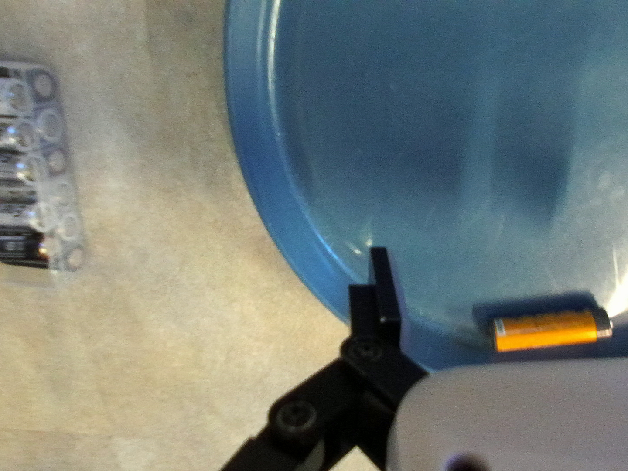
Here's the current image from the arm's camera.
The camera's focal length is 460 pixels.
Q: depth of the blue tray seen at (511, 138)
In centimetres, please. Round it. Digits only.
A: 18
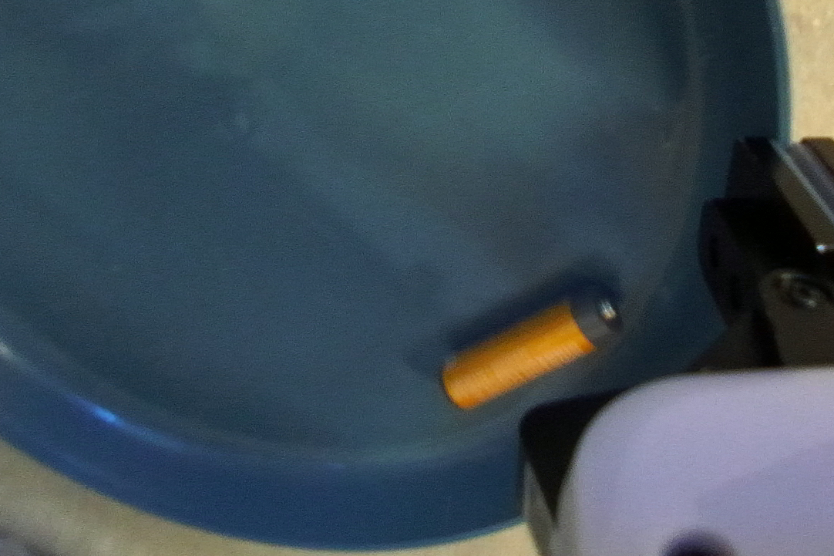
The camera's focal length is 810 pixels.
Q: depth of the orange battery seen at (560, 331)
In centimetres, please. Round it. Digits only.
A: 22
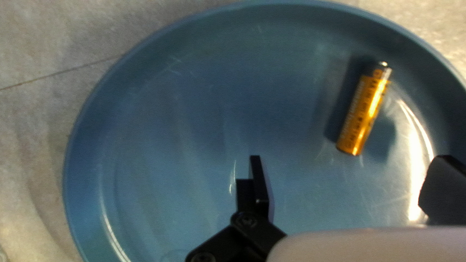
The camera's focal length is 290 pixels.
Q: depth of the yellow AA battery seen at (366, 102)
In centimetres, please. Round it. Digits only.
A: 15
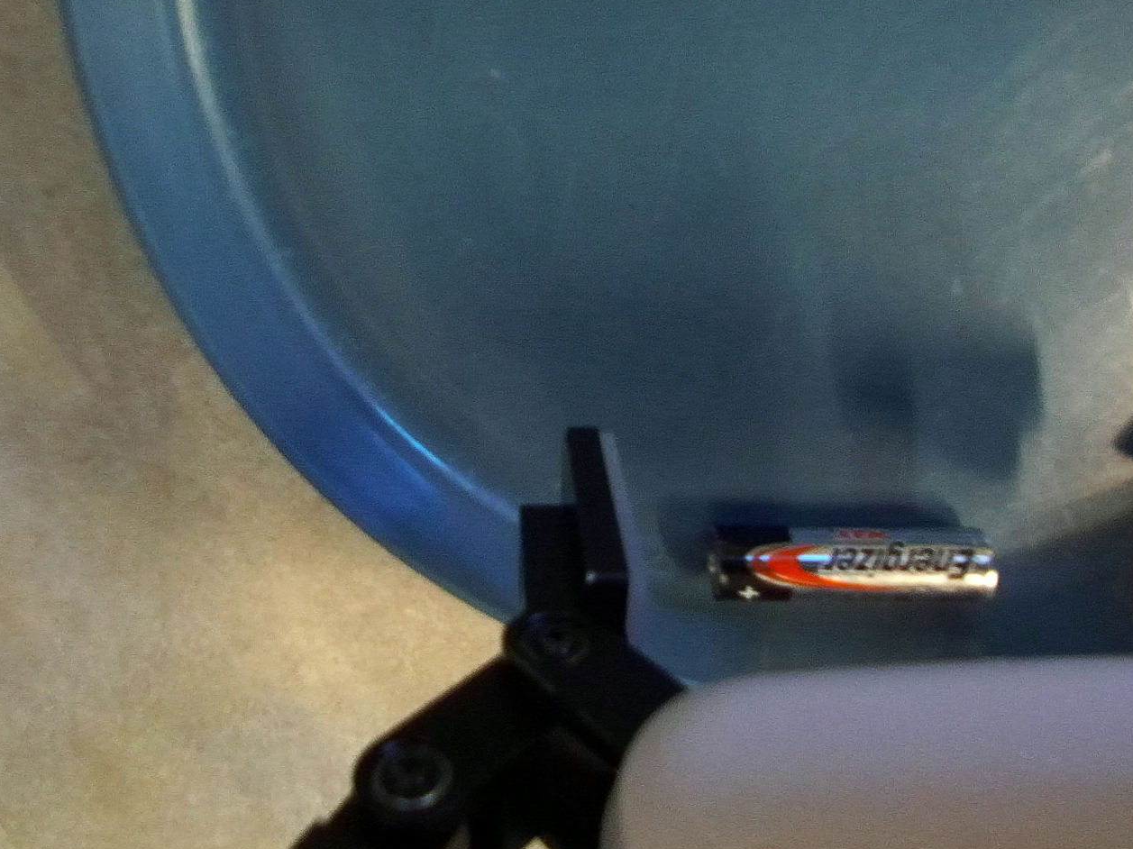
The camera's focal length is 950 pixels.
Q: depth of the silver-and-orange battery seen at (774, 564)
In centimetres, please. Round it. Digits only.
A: 17
